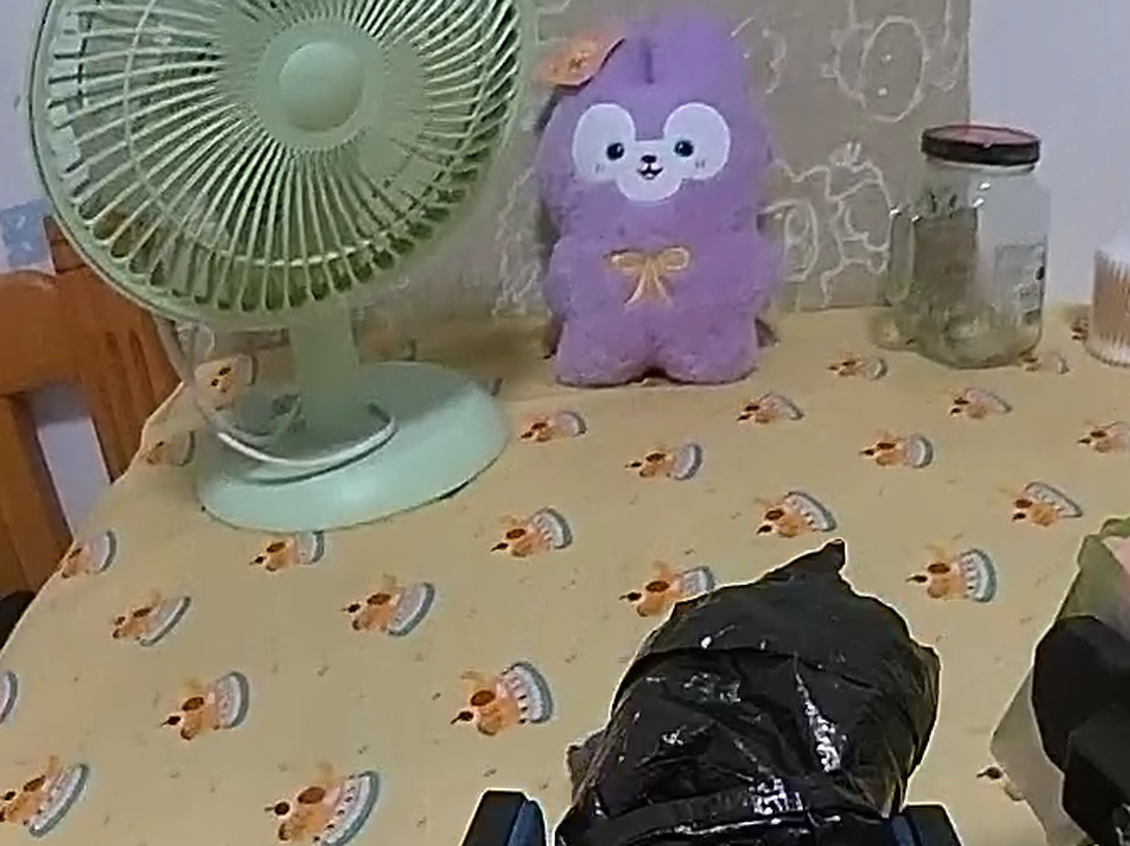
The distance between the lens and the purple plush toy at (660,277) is 57 centimeters.
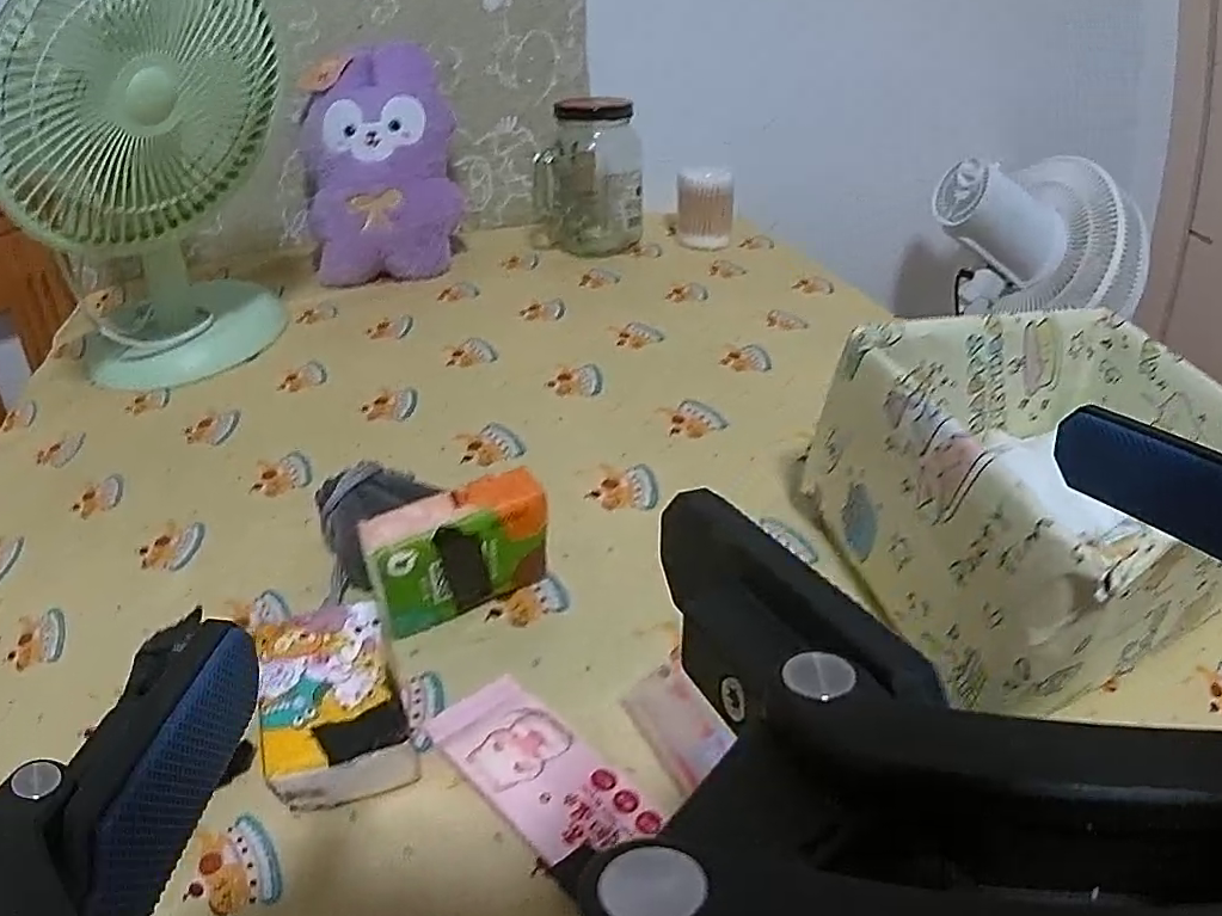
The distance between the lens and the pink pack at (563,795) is 22 centimeters.
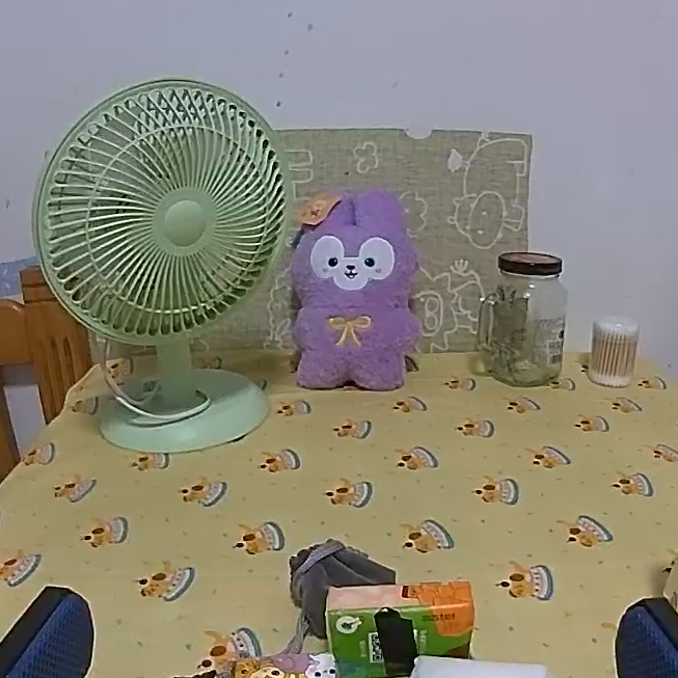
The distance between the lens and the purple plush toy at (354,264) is 67 centimeters.
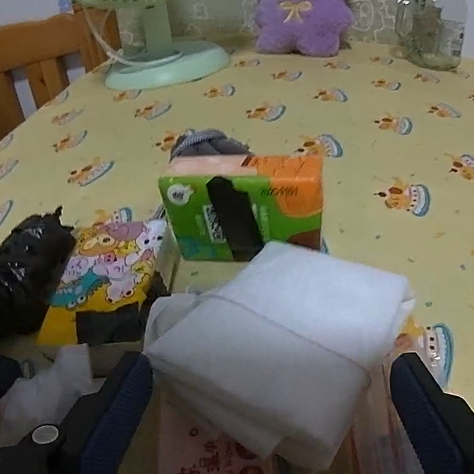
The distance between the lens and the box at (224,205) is 16 centimeters.
